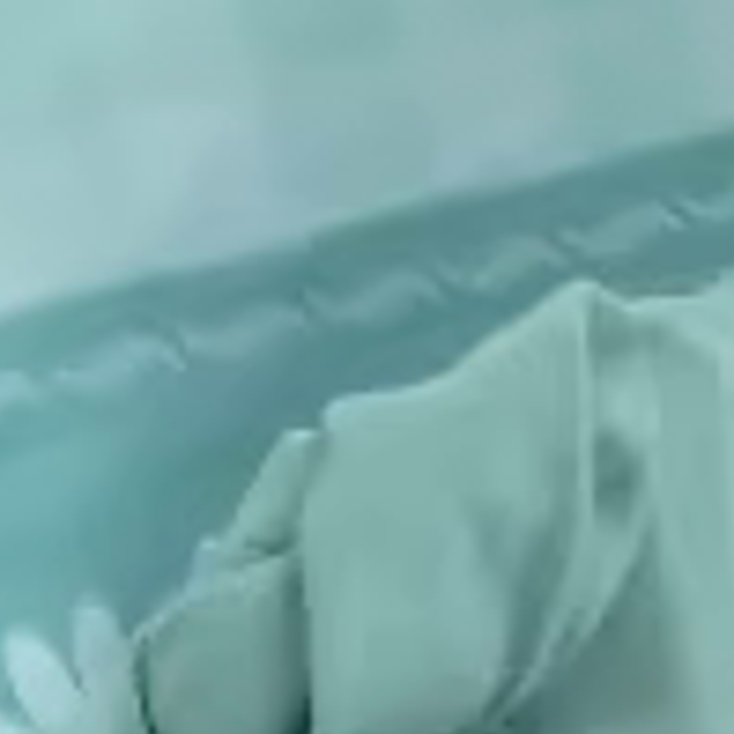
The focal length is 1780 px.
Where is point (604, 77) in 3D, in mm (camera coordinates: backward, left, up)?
(-475, -61, 75)

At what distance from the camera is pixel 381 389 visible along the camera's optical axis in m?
0.450

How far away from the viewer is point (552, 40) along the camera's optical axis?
1.552 feet

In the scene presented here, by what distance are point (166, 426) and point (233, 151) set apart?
71 mm

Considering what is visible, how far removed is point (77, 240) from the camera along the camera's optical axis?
0.435m

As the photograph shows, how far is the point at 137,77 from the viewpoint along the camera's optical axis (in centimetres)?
44.4

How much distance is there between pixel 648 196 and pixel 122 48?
5.55 inches

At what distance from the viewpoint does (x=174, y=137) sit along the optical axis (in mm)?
445

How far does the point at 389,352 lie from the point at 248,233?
0.046m

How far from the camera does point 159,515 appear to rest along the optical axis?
0.431 meters

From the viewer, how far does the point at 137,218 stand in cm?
44.0

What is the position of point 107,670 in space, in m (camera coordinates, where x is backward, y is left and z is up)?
(-0.423, 0.062, -0.073)

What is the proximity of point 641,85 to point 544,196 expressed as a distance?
4.0cm

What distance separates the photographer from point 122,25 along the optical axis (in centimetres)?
44.5

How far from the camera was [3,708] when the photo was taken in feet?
1.363

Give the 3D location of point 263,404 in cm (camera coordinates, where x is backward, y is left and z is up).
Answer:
(-44.2, 2.6, -0.9)

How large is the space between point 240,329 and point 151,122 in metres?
0.056

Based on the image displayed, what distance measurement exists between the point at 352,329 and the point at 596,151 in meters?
0.081
